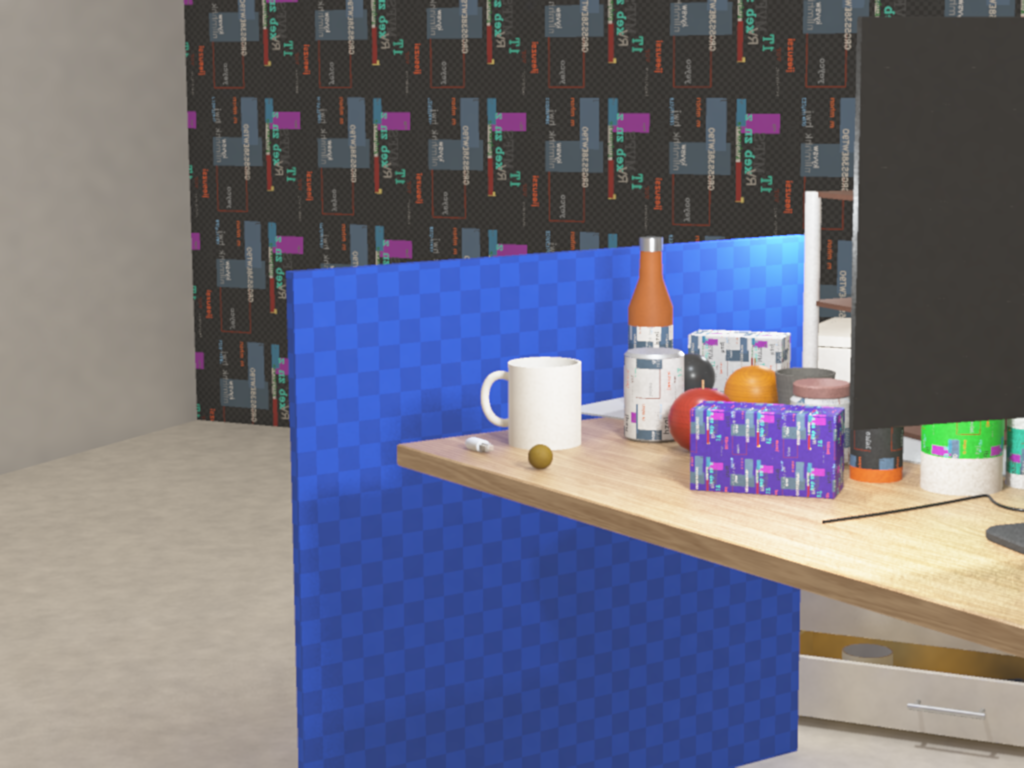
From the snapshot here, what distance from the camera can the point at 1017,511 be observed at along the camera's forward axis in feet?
6.742

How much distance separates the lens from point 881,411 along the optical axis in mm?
1792

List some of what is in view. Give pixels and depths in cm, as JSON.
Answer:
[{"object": "can", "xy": [651, 392], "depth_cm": 242.5}, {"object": "ball", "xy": [540, 456], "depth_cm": 227.0}]

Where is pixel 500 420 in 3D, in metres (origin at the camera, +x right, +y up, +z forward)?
(-0.014, -0.045, 2.451)

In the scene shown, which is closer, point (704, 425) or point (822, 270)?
point (704, 425)

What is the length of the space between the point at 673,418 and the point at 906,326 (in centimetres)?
60.2

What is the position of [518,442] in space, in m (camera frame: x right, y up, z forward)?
(0.008, -0.071, 2.414)

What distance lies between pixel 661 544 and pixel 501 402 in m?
0.824

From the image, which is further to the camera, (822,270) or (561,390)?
(822,270)

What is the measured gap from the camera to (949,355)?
1807mm

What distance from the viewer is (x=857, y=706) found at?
3.318 m

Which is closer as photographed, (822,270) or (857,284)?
(857,284)

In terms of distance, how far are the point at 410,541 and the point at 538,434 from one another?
0.433 m

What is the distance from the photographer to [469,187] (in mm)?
5800

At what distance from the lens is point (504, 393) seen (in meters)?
2.822

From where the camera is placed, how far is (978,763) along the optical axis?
3183 millimetres

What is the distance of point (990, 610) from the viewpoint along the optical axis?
1.684 meters

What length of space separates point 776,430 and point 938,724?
1312mm
